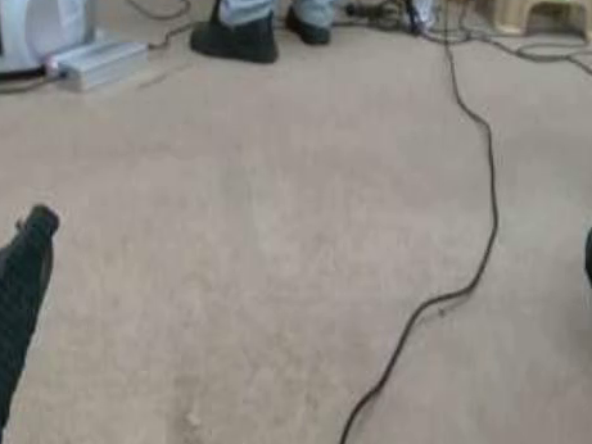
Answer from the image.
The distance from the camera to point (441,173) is 4.2 feet.
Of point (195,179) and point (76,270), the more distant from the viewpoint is point (195,179).
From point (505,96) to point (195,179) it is 3.0 feet.
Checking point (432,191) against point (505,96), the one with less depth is point (432,191).
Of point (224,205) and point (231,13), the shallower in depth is point (224,205).
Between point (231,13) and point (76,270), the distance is 3.2 feet.
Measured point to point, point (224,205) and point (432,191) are 1.3 feet apart.
